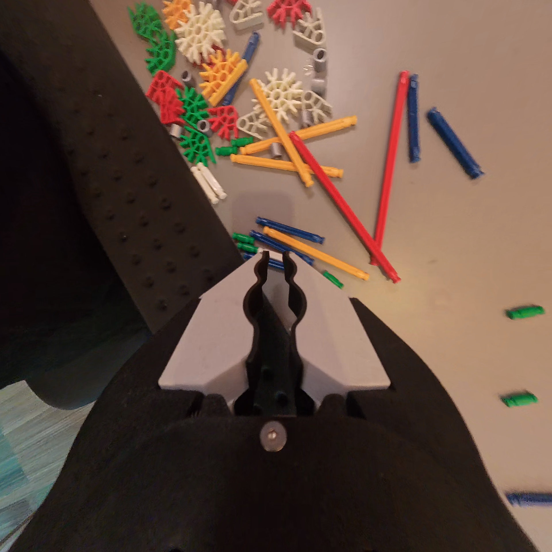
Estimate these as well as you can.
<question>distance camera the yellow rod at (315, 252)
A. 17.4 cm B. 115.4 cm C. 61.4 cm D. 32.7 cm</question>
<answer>A.</answer>
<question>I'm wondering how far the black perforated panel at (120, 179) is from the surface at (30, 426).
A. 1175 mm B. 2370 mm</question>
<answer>B.</answer>
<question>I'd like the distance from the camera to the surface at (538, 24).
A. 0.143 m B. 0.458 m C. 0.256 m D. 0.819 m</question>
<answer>A.</answer>
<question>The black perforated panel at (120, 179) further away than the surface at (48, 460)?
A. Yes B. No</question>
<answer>B.</answer>
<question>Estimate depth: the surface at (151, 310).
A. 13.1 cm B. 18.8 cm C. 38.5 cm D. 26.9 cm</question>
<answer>B.</answer>
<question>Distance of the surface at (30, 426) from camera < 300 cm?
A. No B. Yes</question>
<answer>B.</answer>
